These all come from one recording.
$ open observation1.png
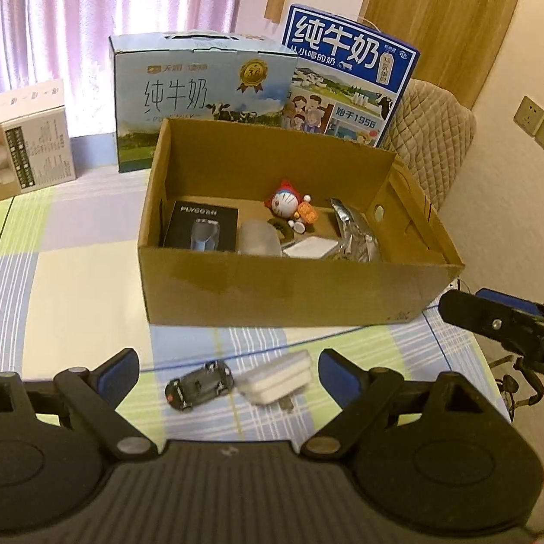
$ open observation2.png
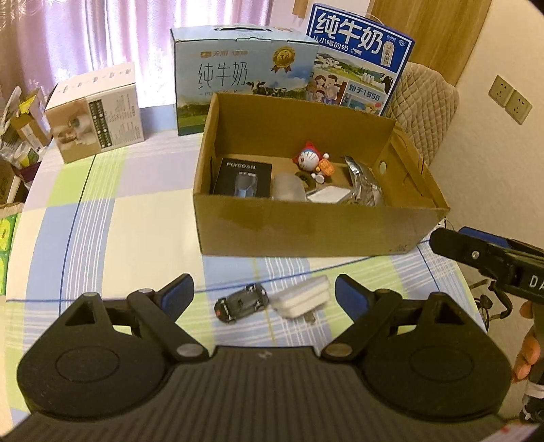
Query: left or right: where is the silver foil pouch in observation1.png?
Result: right
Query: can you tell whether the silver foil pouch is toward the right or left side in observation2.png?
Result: right
